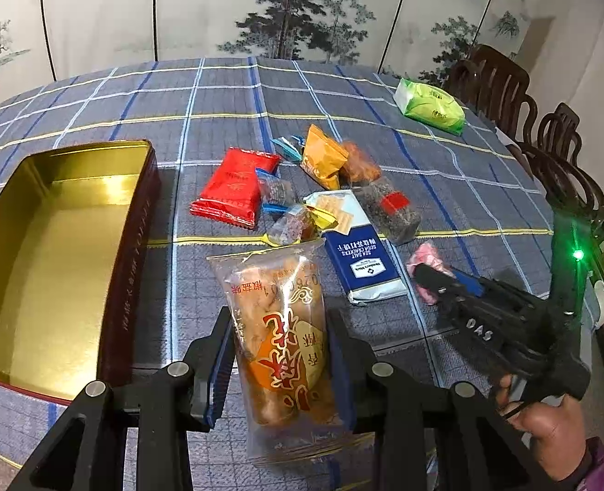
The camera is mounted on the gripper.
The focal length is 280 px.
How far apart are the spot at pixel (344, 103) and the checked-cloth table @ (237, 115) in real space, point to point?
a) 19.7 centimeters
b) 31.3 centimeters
a
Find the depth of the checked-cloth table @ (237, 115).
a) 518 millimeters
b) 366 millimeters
b
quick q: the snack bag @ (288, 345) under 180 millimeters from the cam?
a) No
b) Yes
b
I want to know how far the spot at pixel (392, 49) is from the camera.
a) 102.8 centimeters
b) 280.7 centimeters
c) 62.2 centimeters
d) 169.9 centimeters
a
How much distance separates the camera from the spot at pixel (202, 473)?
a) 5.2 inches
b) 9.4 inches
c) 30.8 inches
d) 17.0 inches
a
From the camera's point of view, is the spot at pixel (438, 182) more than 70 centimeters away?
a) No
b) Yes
a
